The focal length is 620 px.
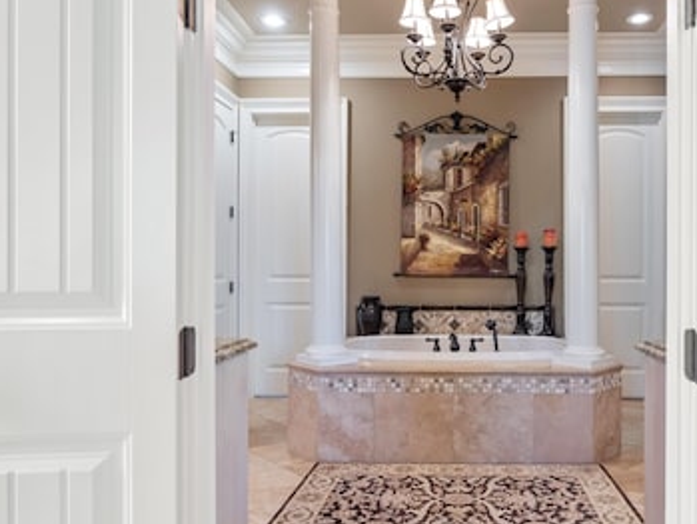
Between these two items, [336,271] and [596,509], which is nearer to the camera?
[596,509]

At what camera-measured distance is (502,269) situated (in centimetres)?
492

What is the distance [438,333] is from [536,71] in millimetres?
2284

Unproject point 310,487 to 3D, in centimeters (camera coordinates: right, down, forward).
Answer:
(-17, 113, 317)

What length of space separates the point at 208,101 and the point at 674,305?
3.19 feet

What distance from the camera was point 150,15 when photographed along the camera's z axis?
109 cm

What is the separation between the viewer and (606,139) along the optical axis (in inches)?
193

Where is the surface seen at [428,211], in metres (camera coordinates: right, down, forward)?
(0.68, -0.42, 5.03)

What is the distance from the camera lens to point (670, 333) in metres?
1.10

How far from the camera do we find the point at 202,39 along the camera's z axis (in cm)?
123

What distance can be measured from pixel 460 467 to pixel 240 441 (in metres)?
1.82

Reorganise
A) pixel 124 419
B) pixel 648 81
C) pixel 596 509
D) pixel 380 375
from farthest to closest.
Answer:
pixel 648 81 > pixel 380 375 > pixel 596 509 > pixel 124 419

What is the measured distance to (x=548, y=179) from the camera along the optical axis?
489cm

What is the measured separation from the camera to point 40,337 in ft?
3.61

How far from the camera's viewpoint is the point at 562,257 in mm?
4875

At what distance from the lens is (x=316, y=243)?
3.75 meters

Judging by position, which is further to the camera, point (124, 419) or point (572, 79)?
point (572, 79)

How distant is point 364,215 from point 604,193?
6.67 feet

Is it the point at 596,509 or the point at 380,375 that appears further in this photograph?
the point at 380,375

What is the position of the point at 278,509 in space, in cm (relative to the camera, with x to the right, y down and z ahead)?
(-30, 113, 290)

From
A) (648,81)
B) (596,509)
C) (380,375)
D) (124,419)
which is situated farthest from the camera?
(648,81)

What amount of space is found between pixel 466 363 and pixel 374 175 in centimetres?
219

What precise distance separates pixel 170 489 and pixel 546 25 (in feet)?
14.7
